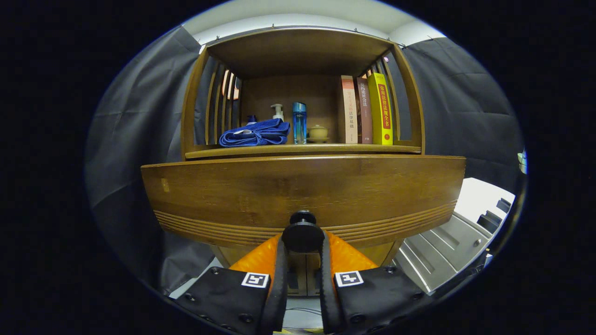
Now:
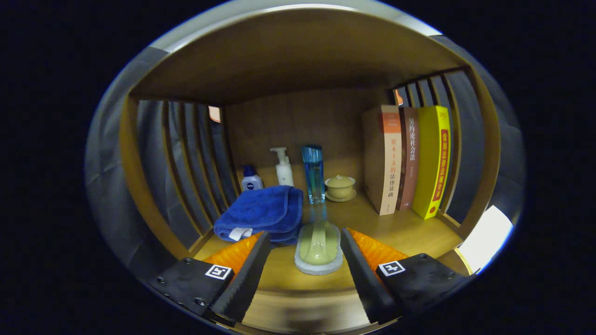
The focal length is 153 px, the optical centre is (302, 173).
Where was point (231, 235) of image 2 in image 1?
[235, 133]
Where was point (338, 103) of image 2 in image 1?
[320, 83]
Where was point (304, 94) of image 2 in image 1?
[298, 76]
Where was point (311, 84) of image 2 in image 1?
[303, 69]
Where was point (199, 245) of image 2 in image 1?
[205, 147]
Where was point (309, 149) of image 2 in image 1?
[297, 103]
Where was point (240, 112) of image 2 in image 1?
[254, 84]
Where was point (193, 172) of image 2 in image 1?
[219, 104]
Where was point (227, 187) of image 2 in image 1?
hidden
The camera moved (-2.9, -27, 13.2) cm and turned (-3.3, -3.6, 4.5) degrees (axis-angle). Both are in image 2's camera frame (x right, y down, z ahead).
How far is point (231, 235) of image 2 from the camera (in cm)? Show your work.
Same point in image 1: (235, 133)
Lens distortion: too large to triangulate
Depth ≈ 24.3 cm
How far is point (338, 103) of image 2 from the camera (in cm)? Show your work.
Same point in image 1: (320, 83)
Lens distortion: too large to triangulate
Depth ≈ 41.9 cm
